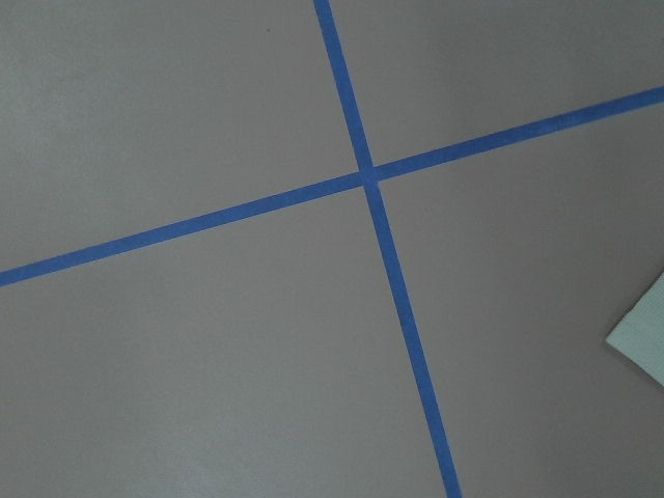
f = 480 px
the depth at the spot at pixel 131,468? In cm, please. Close to 34.5 cm.
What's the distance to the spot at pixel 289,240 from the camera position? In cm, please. Its depth is about 32.6 cm.
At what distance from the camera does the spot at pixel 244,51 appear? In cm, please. Roughly 32.2 cm from the viewpoint.
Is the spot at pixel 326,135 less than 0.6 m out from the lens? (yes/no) Yes.
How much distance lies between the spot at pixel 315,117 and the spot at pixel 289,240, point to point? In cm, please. Just about 8.3 cm.
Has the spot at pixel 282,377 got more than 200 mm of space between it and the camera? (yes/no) Yes.
